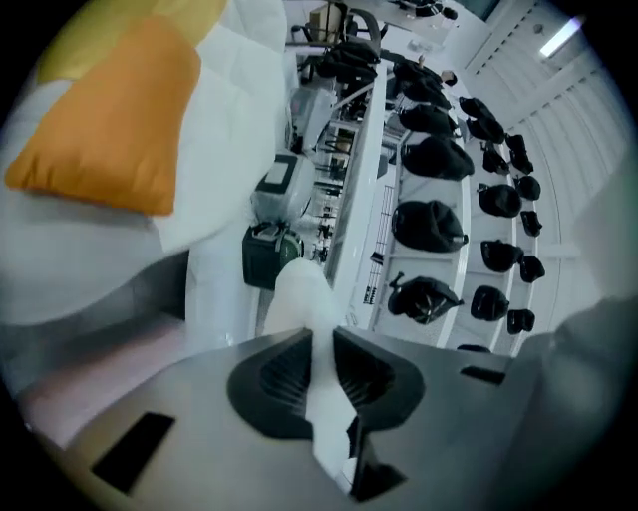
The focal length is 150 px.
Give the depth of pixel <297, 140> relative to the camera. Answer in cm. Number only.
83.1
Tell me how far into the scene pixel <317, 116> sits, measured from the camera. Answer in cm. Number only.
69.8
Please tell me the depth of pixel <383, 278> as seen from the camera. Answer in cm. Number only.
99.2
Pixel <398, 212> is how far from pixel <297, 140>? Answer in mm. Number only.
848
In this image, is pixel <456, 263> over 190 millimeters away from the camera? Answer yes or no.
Yes.
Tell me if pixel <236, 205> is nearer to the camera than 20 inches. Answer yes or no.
Yes.
